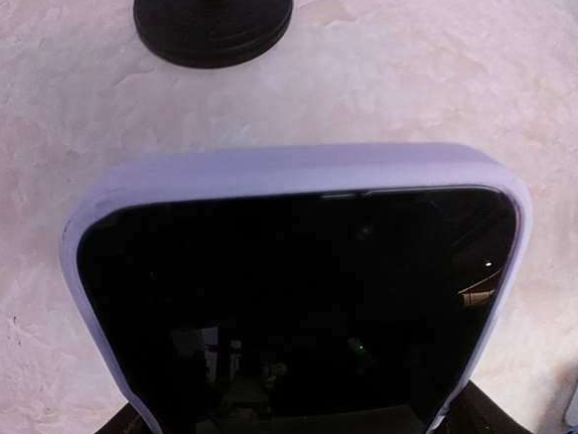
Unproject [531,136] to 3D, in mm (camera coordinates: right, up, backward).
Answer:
(210, 70, -248)

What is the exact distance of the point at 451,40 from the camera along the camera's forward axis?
245 mm

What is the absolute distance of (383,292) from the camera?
55mm

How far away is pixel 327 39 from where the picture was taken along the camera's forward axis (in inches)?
8.86

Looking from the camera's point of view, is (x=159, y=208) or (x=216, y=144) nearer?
(x=159, y=208)

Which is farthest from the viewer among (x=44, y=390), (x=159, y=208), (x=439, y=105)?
(x=439, y=105)

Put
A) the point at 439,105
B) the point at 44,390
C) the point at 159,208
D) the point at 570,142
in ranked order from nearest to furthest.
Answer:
the point at 159,208 → the point at 44,390 → the point at 439,105 → the point at 570,142

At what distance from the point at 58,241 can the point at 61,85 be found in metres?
0.104

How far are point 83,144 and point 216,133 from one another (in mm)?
85

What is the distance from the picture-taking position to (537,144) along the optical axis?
0.815 ft

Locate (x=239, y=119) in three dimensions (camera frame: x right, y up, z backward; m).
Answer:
(-0.030, 0.059, -0.208)

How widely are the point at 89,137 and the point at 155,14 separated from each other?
0.295 feet

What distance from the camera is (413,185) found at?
0.140 ft

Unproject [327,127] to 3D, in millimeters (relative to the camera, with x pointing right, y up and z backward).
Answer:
(24, 56, -216)

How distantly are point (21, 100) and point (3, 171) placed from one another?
5.0 cm

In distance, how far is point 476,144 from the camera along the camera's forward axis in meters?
0.235

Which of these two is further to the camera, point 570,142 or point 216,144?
point 570,142

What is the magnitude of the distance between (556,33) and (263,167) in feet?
1.453

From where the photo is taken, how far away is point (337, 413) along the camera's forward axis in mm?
71

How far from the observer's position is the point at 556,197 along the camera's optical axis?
0.246 m

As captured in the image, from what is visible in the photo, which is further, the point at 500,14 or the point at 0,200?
the point at 500,14

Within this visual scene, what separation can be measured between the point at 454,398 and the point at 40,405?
235mm

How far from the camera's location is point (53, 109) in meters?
0.189
